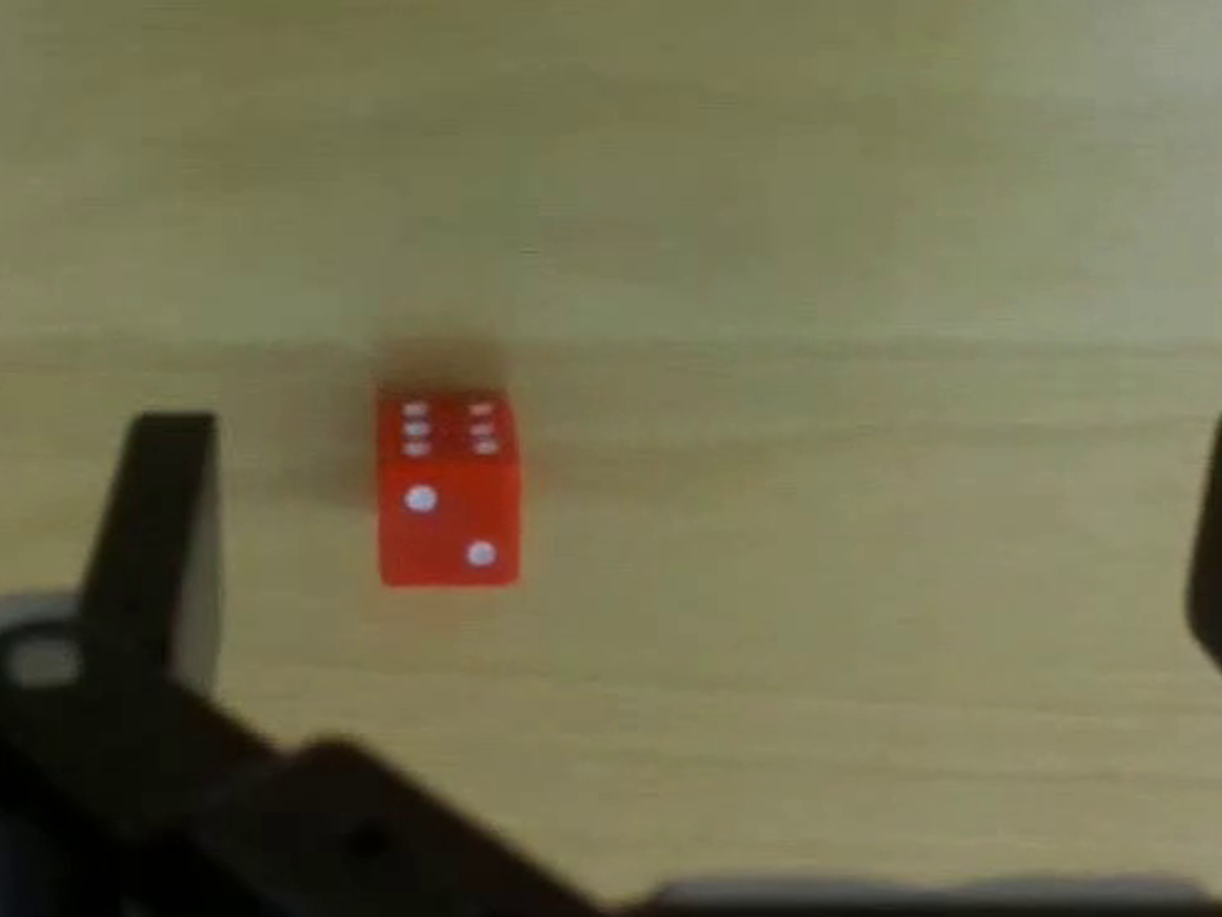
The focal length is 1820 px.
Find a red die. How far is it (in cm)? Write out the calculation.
Location: (445, 433)
Endpoints: (448, 393), (448, 585)
Size in pixels = 585 − 393 = 192 px
True size ≈ 2.1 cm
Distance from the camera = focal length × true size ÷ size in pixels = 1820 × 2.1 ÷ 192 = 19.9 cm
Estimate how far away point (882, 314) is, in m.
0.198
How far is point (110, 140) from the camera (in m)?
0.187
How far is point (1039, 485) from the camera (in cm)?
20.8
